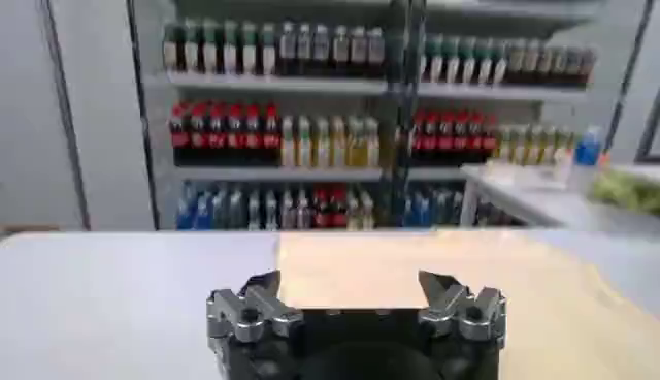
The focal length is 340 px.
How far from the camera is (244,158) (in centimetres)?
141.2

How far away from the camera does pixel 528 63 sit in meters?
1.472

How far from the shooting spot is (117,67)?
1.751 metres

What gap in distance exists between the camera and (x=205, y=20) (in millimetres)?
1522

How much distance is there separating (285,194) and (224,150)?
337 millimetres

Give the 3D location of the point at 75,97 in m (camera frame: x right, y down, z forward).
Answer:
(-1.334, -0.505, 1.764)

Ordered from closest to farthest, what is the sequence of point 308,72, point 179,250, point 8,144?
point 179,250
point 308,72
point 8,144

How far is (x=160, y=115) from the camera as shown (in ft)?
4.280

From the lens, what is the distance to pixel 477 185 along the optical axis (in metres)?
1.255

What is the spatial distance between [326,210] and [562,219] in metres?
0.880

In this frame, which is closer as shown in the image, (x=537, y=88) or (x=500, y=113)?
(x=537, y=88)

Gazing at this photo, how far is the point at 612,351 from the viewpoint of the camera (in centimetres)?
42.5

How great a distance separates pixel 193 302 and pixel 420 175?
117.6 cm

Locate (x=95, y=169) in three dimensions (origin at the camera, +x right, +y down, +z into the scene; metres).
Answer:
(-1.312, -0.136, 1.881)

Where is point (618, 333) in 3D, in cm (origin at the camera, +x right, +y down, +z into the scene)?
(39.0, 18.8, 45.9)

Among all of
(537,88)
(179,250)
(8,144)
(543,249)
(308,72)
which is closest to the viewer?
(179,250)

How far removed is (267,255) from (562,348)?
45.4cm

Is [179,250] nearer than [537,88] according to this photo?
Yes

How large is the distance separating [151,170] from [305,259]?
92.0 centimetres

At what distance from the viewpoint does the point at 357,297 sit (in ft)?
1.656

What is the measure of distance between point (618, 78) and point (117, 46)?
7.857ft

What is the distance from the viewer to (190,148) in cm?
136.0

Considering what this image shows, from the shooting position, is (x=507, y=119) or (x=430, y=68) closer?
(x=430, y=68)
